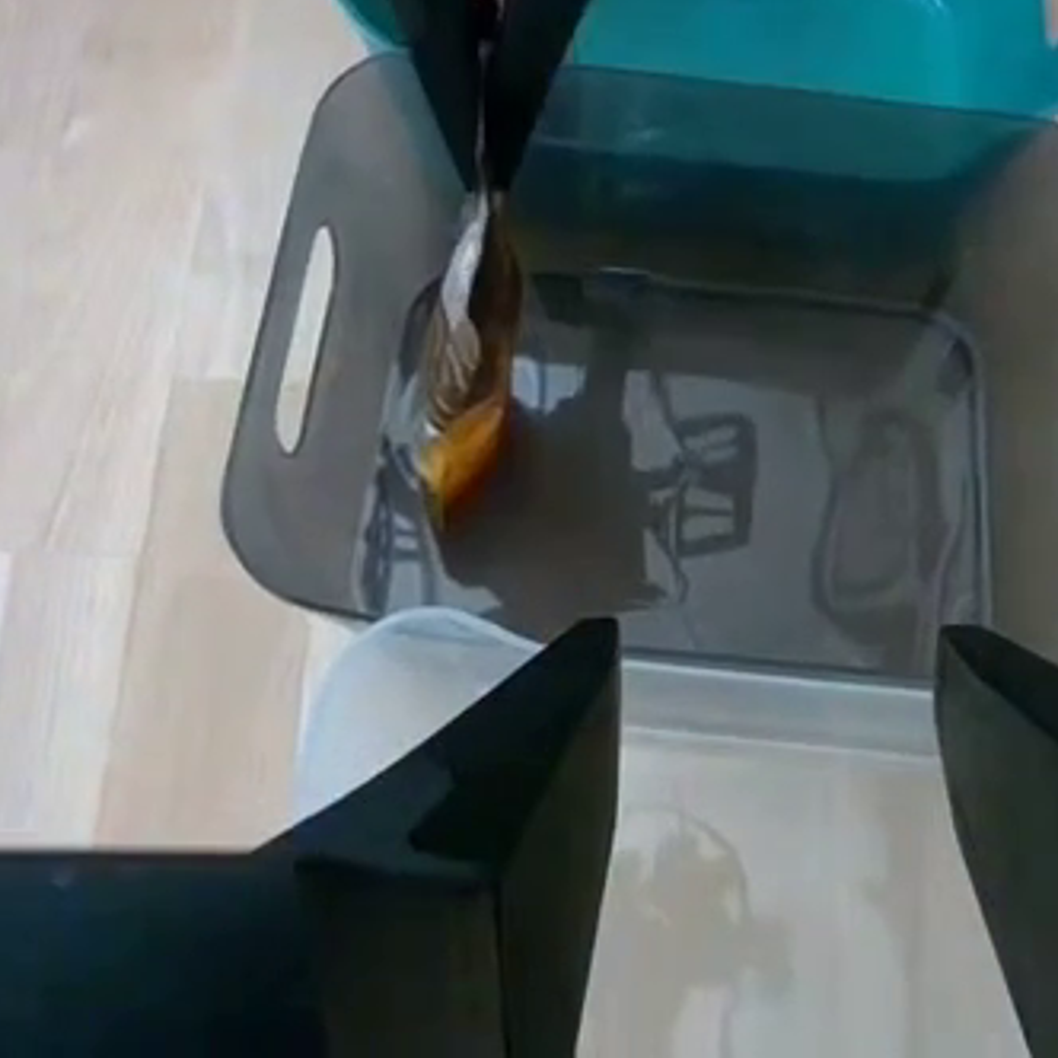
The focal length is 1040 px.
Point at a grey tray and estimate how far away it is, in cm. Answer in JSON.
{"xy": [830, 262], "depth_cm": 32.5}
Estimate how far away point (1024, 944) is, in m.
0.08
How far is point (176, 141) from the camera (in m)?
0.33
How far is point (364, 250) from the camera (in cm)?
27.5
